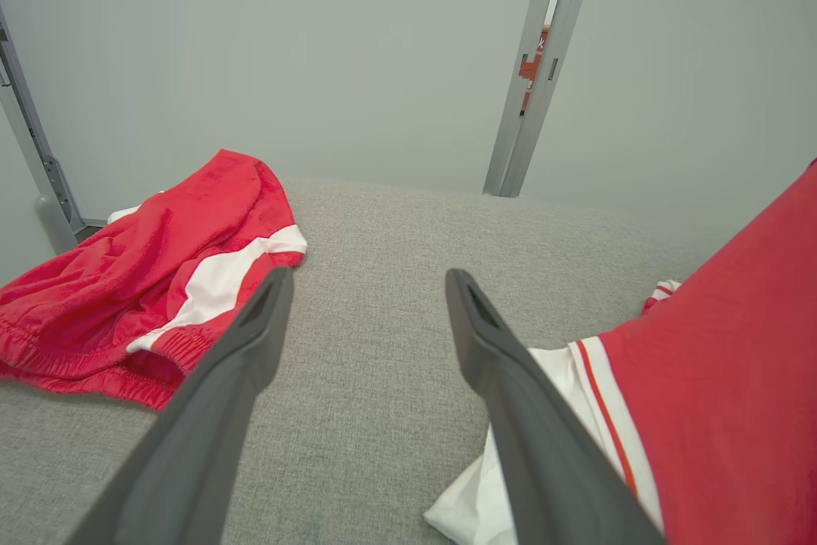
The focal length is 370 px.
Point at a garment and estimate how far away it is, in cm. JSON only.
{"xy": [104, 324], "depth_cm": 22.5}
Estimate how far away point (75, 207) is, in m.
0.883
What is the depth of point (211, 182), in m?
0.337
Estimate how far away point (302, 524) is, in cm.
16.1
